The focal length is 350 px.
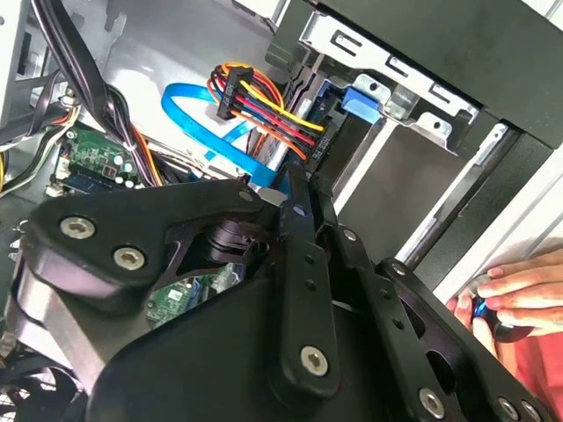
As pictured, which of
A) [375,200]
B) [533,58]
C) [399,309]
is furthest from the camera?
[375,200]

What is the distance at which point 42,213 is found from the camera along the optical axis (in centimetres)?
6.8

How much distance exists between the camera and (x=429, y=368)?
73 millimetres

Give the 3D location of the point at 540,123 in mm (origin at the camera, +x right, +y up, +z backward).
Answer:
(110, 36, -146)

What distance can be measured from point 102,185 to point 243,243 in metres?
0.241

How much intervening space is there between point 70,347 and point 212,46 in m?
0.273

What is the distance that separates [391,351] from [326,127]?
0.105 m

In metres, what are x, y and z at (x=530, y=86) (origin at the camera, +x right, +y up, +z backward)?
(0.102, 0.050, -0.140)

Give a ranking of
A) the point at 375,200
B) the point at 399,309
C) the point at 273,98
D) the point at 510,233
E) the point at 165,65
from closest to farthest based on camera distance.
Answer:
the point at 399,309, the point at 273,98, the point at 375,200, the point at 165,65, the point at 510,233

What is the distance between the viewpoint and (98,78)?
0.184 m

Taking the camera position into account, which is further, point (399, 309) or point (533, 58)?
point (533, 58)

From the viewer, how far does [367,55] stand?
13.6 cm

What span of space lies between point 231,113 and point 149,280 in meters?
0.117

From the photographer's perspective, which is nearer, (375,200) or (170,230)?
(170,230)

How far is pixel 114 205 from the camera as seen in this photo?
79mm

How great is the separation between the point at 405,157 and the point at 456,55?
0.118m

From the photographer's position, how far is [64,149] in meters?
0.294

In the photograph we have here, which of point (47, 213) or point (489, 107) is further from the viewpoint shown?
point (489, 107)

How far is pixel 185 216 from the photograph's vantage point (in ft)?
0.287

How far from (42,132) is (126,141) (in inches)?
4.64

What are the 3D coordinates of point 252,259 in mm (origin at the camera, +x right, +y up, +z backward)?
(-9, -16, -115)

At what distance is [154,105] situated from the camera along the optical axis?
0.303 m

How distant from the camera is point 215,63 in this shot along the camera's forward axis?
291 mm
